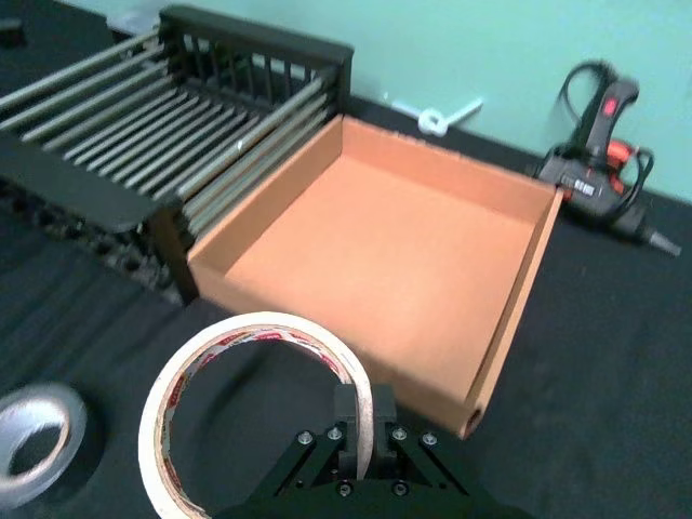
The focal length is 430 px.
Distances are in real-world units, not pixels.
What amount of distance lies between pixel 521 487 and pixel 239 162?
262 mm

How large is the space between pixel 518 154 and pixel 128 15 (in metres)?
0.484

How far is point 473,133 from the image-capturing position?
17.40 inches

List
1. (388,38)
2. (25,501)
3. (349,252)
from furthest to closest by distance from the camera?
(388,38) > (349,252) > (25,501)

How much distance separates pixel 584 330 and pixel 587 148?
0.481 ft

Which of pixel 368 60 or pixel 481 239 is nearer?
pixel 481 239

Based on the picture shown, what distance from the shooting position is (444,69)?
0.417 metres

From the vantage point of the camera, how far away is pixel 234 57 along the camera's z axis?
0.422 metres

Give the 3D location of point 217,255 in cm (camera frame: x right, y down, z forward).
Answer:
(-9.1, -0.7, 29.6)

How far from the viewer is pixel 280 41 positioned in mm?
377

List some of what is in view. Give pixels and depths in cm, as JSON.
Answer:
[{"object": "white tape", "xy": [163, 411], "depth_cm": 17.1}, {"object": "brown box", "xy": [378, 239], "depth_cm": 33.8}]

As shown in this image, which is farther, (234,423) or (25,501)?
(234,423)

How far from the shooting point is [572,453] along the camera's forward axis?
0.769 feet

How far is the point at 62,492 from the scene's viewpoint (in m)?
0.208

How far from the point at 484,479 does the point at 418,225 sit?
0.194 meters

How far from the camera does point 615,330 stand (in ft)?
0.944

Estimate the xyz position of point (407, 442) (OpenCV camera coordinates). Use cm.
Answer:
(2.1, 6.3, 15.1)

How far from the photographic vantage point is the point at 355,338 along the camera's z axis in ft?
0.916
